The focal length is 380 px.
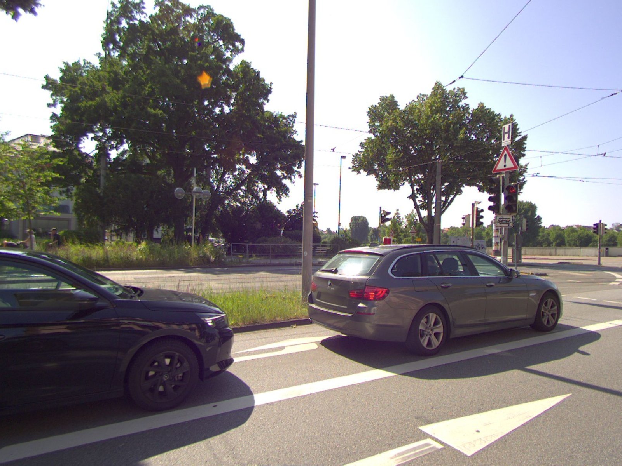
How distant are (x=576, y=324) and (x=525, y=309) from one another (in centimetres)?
133

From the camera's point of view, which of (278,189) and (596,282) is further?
(278,189)

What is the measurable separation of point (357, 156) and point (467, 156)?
8.37m

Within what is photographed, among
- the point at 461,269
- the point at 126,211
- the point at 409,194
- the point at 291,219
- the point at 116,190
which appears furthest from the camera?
the point at 291,219

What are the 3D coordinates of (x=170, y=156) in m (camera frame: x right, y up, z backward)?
(-12.28, 6.40, -32.85)

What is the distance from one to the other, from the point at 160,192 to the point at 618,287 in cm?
2317

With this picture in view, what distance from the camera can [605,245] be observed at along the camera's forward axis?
1865 inches

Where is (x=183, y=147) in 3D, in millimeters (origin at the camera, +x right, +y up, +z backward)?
(-10191, 6558, -30085)

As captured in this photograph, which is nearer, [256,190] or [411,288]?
[411,288]

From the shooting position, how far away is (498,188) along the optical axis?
3423cm

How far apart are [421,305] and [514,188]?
29.1 m

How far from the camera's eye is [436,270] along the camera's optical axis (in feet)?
21.0

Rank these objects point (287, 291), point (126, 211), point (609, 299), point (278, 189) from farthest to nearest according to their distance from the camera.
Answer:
point (278, 189)
point (126, 211)
point (609, 299)
point (287, 291)

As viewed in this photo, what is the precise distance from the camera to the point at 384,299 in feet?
16.1

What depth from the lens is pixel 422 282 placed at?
5.28 meters

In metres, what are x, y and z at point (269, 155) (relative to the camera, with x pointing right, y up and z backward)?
(-3.57, 6.40, -32.63)

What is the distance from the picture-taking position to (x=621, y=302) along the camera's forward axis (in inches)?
380

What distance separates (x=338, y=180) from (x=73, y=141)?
97.0ft

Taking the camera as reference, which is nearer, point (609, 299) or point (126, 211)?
point (609, 299)

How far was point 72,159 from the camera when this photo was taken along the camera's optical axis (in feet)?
89.0

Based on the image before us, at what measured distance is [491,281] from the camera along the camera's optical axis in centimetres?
603

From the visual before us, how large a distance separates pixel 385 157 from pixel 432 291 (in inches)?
1086

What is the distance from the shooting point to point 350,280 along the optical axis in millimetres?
5196
